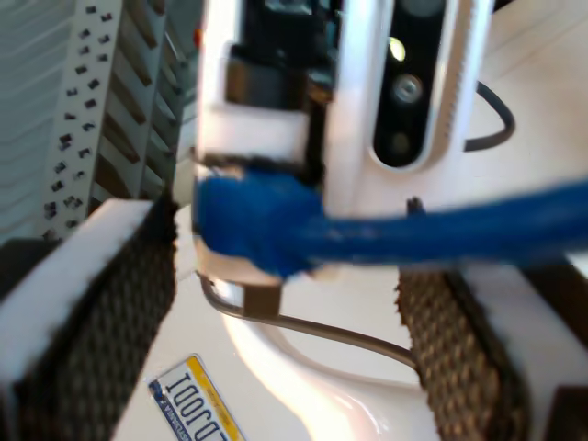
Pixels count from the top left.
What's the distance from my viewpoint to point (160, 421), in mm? approximately 1309 mm
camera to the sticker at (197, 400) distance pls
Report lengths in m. approximately 1.302 m
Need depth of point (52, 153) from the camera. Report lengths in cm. approximately 327.2 cm
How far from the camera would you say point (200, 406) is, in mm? approximately 1296 mm
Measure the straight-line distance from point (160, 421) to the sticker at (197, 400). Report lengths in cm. approximately 10.2 cm
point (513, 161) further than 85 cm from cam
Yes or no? yes
